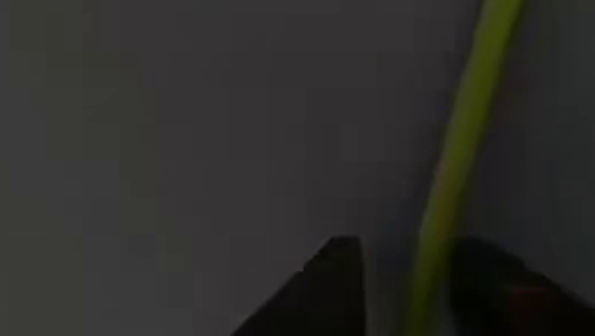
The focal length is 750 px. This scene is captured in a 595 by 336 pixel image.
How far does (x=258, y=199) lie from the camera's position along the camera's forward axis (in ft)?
0.350

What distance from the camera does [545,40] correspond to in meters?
0.089

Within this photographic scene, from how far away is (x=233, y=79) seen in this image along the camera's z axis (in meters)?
0.104

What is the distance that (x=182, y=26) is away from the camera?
0.104 metres

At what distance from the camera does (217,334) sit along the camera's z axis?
11.5cm

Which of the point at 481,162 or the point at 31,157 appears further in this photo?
the point at 31,157

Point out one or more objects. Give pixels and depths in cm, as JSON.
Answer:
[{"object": "thin green stem", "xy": [490, 86], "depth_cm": 9.2}]

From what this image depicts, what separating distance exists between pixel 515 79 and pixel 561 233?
0.068 ft

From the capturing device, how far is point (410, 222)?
0.329 ft

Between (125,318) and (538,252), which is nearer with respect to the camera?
(538,252)

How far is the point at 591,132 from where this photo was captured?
9.0 cm

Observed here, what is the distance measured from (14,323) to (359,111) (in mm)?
70

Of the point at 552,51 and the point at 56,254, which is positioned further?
the point at 56,254

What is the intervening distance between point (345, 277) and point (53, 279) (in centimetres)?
5.5

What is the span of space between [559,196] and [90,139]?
0.222ft

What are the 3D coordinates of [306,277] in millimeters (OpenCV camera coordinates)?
(1, 13, 90)

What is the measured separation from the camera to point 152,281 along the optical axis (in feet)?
0.381

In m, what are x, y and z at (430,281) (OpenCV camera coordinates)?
(0.018, 0.015, 0.101)
